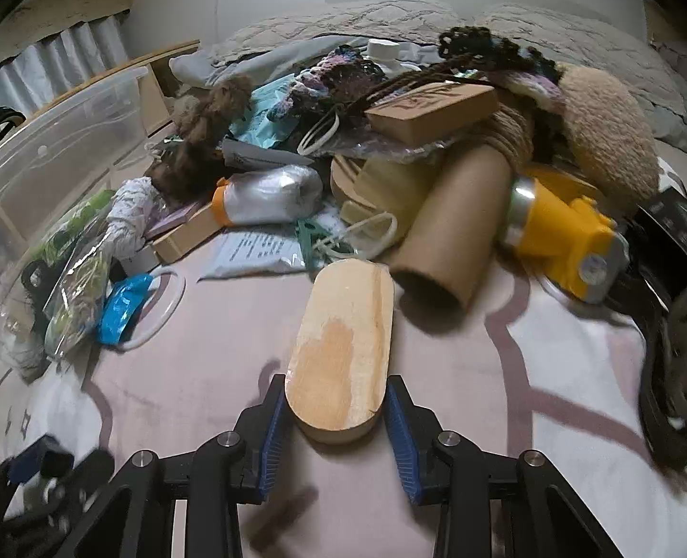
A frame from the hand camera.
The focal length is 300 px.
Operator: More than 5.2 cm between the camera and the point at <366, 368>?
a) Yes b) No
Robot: a) Yes
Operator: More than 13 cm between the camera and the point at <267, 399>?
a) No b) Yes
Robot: a) No
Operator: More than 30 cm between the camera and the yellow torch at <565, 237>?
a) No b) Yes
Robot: a) No
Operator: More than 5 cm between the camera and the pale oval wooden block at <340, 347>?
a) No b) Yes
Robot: b) Yes
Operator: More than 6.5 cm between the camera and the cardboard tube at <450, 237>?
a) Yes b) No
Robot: a) Yes
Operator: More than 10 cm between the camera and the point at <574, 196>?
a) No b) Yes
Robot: b) Yes
